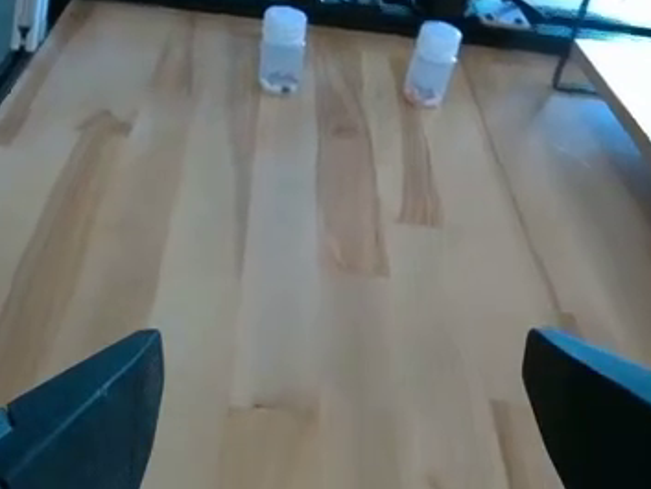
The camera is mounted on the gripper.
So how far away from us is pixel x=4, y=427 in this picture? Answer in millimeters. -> 68 millimeters
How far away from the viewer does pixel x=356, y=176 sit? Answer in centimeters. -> 43 centimeters
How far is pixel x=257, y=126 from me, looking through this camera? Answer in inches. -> 18 inches
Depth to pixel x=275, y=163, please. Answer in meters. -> 0.43 meters
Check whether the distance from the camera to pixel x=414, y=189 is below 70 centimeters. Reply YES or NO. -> YES
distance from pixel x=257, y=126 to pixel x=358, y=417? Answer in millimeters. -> 249 millimeters
